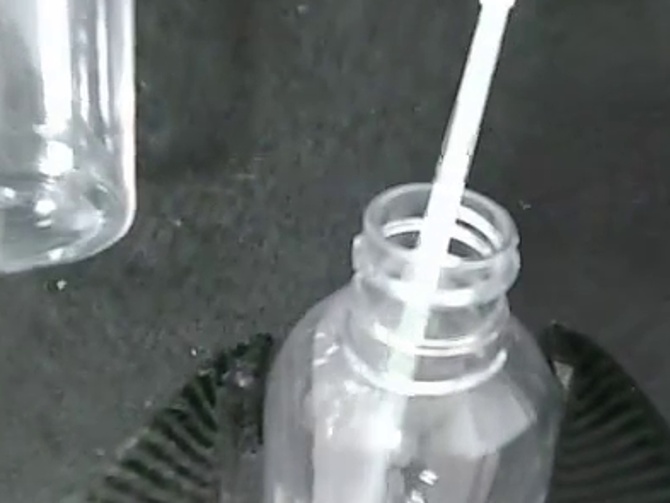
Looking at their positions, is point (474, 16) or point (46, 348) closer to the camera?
point (474, 16)

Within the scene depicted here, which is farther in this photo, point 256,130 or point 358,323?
point 256,130

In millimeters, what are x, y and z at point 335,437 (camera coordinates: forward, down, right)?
(110, 26, 0)

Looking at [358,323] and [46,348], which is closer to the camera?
[358,323]

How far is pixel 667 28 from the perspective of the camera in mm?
127

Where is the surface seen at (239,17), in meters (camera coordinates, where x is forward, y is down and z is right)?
(0.132, -0.039, -0.016)

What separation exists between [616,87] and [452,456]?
0.069 metres

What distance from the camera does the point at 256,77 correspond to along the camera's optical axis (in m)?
0.135

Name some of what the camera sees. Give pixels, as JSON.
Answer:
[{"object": "clear plastic bottle", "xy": [413, 433]}]

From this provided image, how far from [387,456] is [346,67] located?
65 mm

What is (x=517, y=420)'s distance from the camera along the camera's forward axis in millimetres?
111

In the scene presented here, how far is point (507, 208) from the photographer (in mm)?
143

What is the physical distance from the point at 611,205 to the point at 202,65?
0.078 metres

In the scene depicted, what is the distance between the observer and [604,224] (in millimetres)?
143

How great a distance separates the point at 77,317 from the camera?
0.520ft

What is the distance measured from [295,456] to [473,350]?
3.0cm

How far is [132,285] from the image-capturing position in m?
0.154

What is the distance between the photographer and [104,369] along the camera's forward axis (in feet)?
0.535
